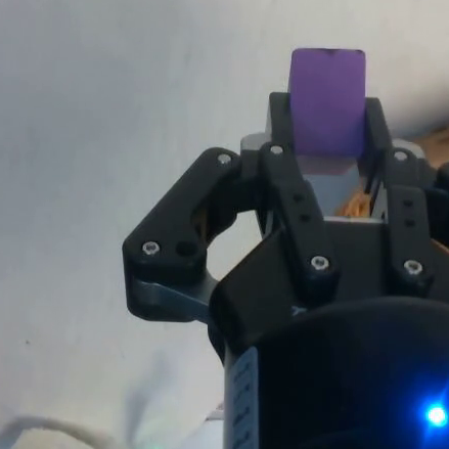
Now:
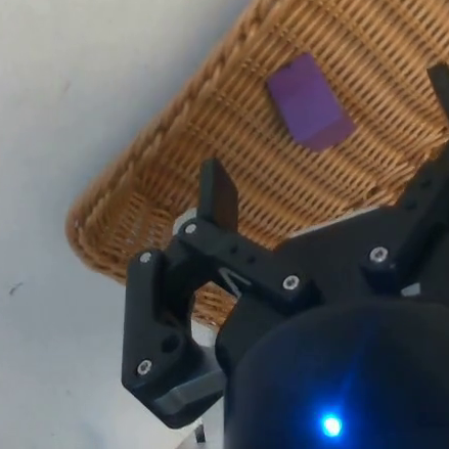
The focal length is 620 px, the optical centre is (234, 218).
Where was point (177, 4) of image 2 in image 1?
out of view
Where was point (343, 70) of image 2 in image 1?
out of view
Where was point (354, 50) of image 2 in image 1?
out of view
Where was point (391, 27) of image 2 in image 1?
out of view
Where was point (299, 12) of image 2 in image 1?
out of view
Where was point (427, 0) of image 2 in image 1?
out of view
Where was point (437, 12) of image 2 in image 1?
out of view
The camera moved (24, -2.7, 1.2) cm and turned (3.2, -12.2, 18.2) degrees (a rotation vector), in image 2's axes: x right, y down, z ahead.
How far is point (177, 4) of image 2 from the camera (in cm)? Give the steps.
In image 1: out of view, so can't triangulate
Depth by eye ≈ 34.5 cm
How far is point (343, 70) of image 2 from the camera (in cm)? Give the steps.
In image 1: out of view, so can't triangulate
Depth by eye ≈ 36.2 cm
